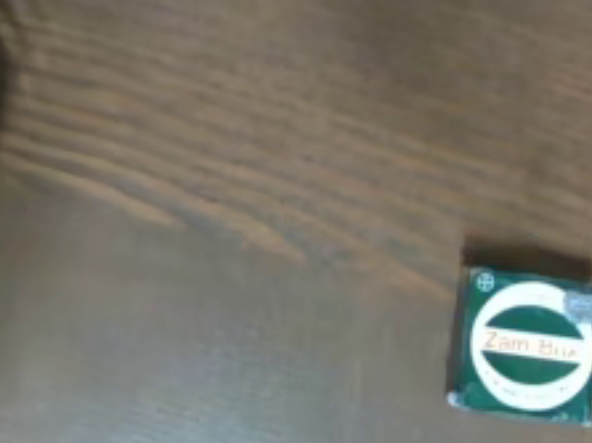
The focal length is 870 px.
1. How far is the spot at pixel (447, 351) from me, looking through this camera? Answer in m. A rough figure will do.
about 0.40 meters
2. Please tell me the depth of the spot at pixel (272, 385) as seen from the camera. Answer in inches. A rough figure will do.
about 16 inches
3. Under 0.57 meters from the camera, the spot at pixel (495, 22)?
yes
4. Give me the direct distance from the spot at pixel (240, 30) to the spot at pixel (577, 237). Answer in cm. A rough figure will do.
about 19 centimeters
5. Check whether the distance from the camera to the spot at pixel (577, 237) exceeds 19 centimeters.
yes
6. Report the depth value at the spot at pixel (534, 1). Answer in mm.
about 424 millimeters
